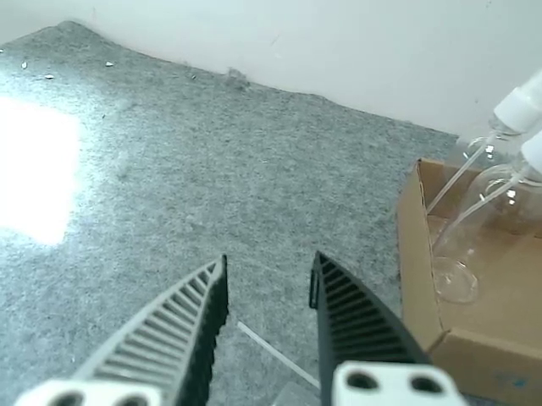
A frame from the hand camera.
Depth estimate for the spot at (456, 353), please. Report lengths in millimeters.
approximately 236 mm

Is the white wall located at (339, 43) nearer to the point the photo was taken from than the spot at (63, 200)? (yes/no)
no

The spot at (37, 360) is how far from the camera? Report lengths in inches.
approximately 10.1 in

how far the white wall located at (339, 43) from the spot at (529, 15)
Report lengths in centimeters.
approximately 21.1 cm

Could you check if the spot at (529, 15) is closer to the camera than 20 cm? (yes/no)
no

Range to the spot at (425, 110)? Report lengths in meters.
approximately 0.525 m

